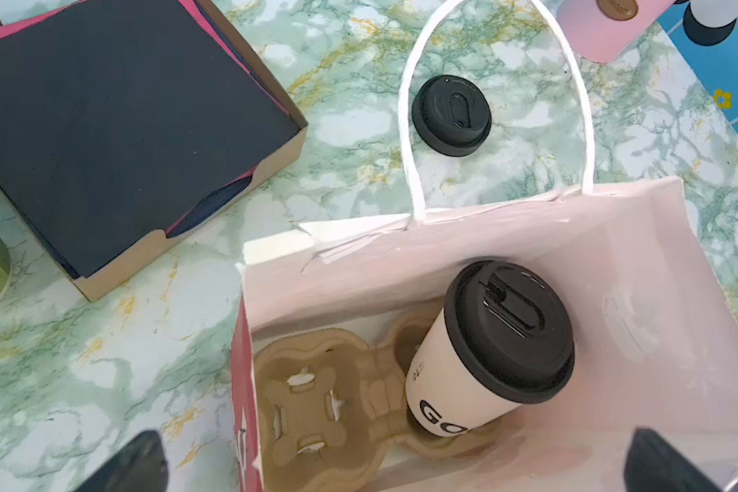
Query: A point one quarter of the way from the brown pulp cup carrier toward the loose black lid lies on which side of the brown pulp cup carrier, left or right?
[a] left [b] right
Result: [b]
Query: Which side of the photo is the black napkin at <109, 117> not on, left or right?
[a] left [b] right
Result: [b]
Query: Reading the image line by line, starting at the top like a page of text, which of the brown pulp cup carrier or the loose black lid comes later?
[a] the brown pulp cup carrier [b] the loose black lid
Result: [a]
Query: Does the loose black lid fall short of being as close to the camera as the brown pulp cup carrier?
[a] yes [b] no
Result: [a]
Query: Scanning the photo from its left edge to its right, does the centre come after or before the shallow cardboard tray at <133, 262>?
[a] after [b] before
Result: [a]
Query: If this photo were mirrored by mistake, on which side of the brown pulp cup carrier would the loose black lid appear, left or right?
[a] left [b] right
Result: [a]
